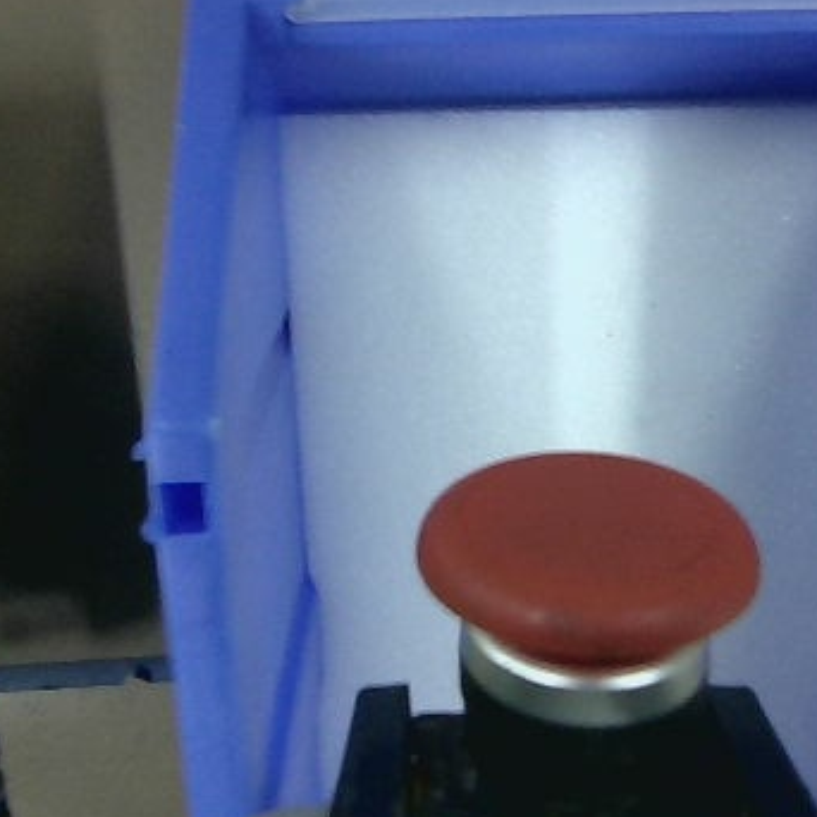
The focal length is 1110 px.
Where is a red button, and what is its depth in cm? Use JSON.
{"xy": [588, 557], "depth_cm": 13.5}
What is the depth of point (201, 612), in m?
0.208
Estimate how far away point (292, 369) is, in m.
0.293
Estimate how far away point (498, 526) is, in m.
0.141
